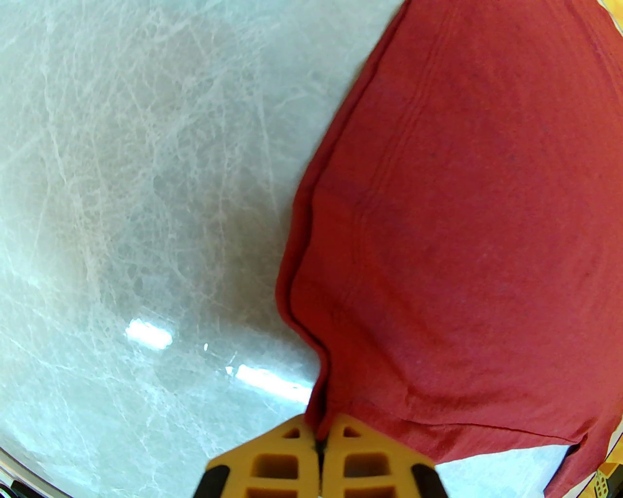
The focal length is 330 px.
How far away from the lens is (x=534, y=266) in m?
0.151

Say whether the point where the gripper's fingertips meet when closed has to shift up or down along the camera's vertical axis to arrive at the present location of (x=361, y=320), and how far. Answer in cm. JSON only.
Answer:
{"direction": "up", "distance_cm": 2.0}

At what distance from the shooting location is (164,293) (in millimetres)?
111

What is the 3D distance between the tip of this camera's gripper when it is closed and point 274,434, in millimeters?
18

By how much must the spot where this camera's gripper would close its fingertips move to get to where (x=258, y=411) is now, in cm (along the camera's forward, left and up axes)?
(3.7, 1.7, -2.0)

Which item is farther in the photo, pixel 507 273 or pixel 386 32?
pixel 507 273

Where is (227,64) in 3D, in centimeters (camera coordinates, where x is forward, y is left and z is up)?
(10.1, 3.1, 7.1)

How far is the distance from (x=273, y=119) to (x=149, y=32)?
0.216ft

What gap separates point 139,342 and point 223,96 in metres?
0.098

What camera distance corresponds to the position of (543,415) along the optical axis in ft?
0.606

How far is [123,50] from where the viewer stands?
0.088 meters

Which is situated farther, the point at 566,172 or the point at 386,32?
the point at 566,172

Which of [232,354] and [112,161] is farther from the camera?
[232,354]

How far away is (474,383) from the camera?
0.155m

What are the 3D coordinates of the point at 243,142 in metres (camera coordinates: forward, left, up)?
(0.108, 0.024, 0.041)

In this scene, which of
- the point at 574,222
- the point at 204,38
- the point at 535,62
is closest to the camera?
the point at 204,38

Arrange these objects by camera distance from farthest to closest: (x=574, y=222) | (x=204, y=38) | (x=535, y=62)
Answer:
1. (x=574, y=222)
2. (x=535, y=62)
3. (x=204, y=38)

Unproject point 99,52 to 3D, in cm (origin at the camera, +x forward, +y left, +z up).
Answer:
(8.5, 8.5, 8.2)

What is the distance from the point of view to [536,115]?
135mm

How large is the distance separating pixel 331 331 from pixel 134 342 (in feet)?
0.262

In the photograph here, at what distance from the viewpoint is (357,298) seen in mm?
130

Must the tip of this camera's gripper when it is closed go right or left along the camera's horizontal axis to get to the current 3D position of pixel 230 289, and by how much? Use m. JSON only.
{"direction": "left", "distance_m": 0.024}

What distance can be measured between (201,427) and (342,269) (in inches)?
3.67

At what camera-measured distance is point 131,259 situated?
0.106 m

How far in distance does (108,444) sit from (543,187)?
267 mm

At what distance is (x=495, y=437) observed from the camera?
6.79 inches

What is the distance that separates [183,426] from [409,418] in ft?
0.363
